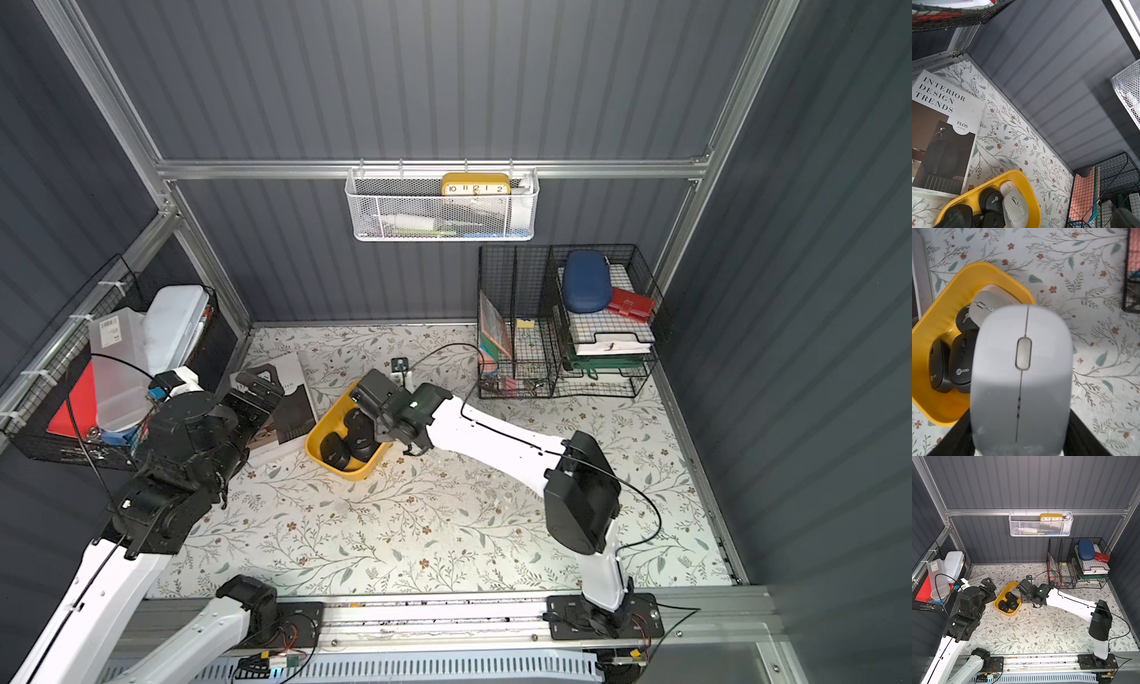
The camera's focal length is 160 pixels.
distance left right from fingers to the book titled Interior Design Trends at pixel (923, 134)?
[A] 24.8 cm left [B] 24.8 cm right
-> A
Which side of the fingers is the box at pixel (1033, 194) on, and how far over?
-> 1.1 cm left
